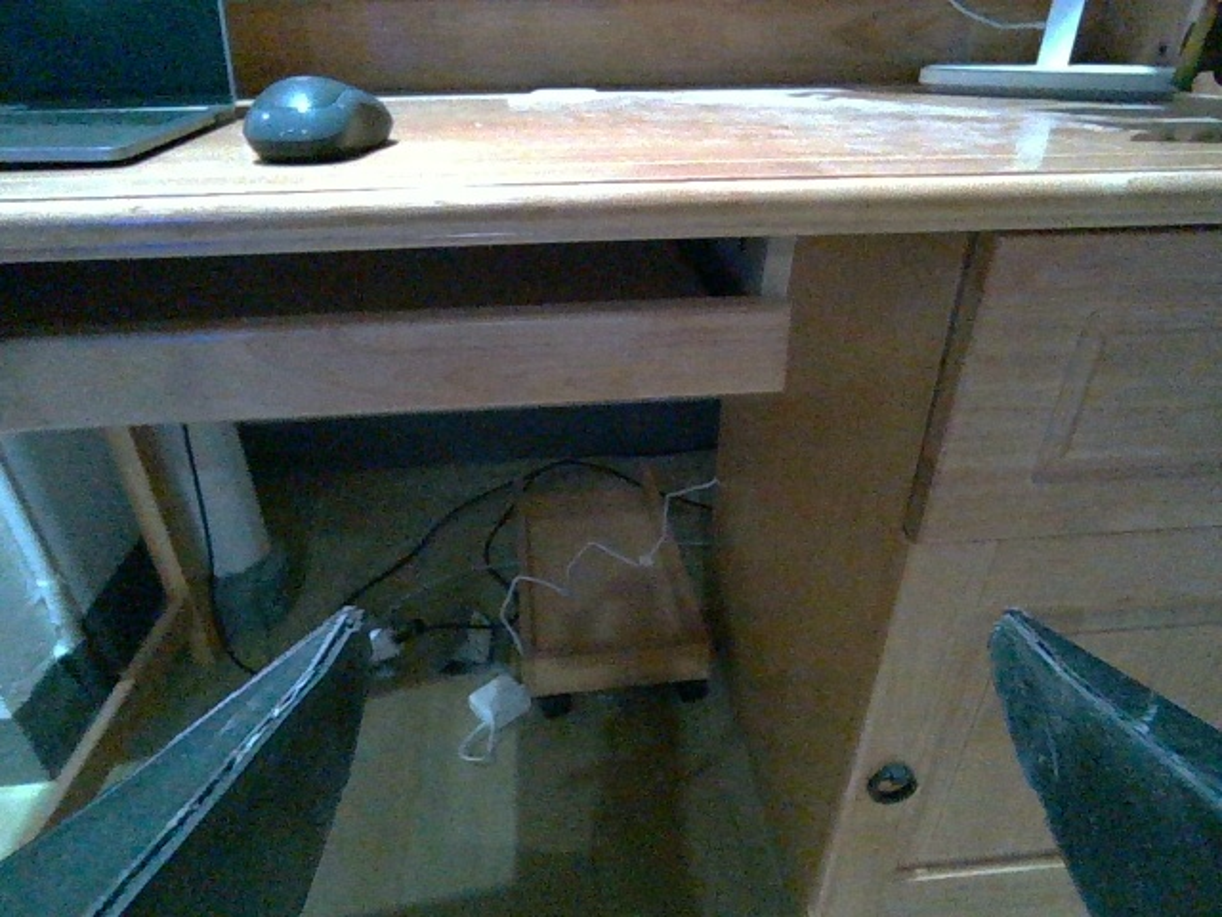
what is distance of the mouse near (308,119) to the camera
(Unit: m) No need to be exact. The mouse near (308,119) sits about 0.38 meters away.
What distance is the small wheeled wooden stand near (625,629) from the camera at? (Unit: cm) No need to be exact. Somewhere near 109 centimeters.
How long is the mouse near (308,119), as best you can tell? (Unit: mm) It's 78 millimeters long.
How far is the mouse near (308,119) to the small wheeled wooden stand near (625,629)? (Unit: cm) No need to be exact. approx 84 centimeters
